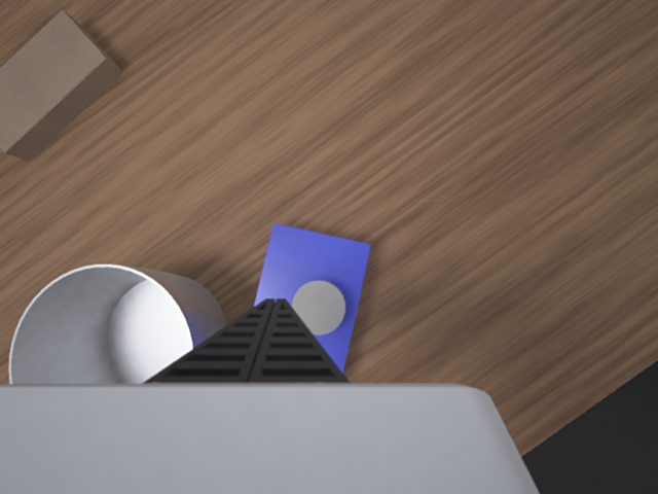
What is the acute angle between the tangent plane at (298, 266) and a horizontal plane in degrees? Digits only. 0
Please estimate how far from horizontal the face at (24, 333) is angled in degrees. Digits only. 87
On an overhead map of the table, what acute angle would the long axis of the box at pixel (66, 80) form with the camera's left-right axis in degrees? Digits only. 42
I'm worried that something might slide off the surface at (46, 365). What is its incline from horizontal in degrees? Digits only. 85
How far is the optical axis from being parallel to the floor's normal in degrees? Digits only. 6
